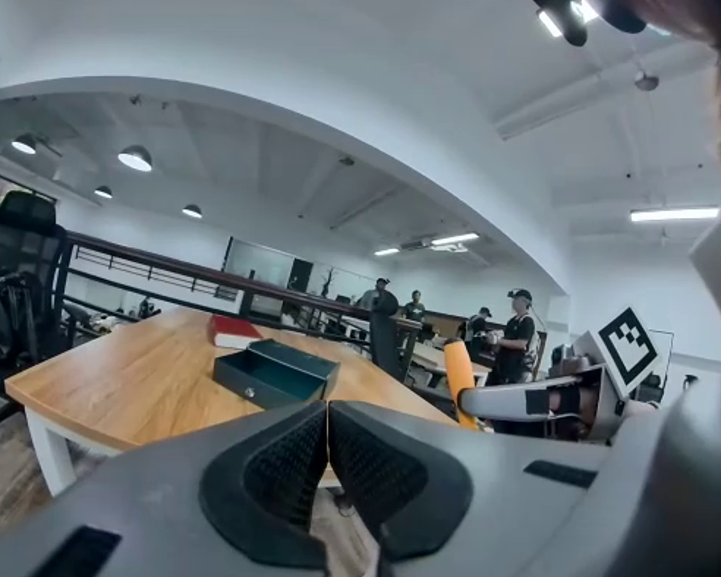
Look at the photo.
**Next: depth of the spot at (466, 265) minus depth of the spot at (358, 173). In m, please.**
1.80 m

**The spot at (242, 167) closer than the spot at (365, 112)?**
no

**In this picture, how far from the camera is the spot at (460, 283) (m)?**
5.71 m

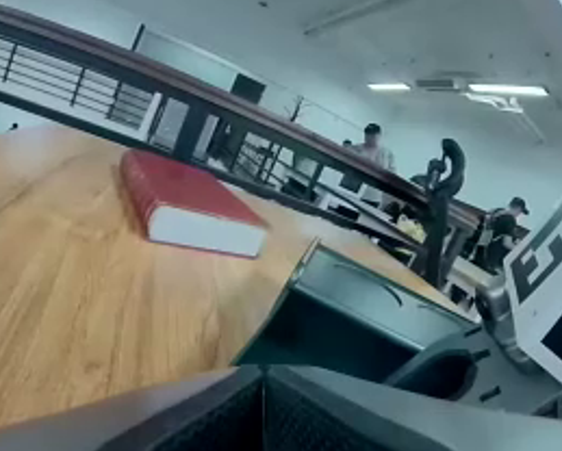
**The spot at (252, 278) closer than the spot at (382, 37)?**
yes

**In this picture, how far from the camera is the spot at (432, 1) (m)?**
3.31 m

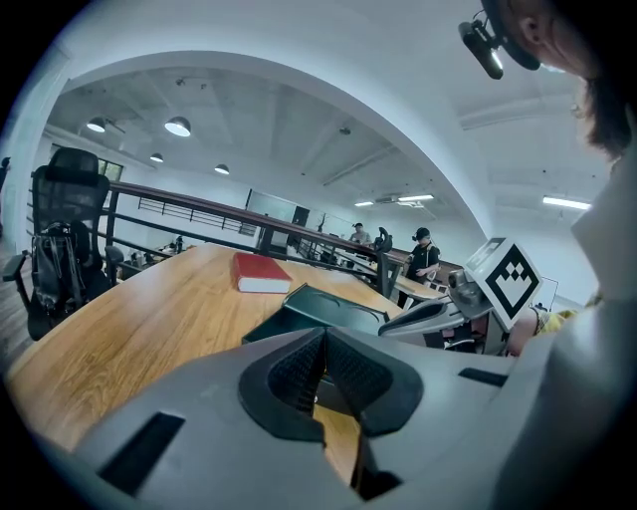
**The spot at (368, 164) closer than the spot at (251, 299)?**
no

**In this picture, how far from the camera is the spot at (316, 186) (m)?**
5.71 m

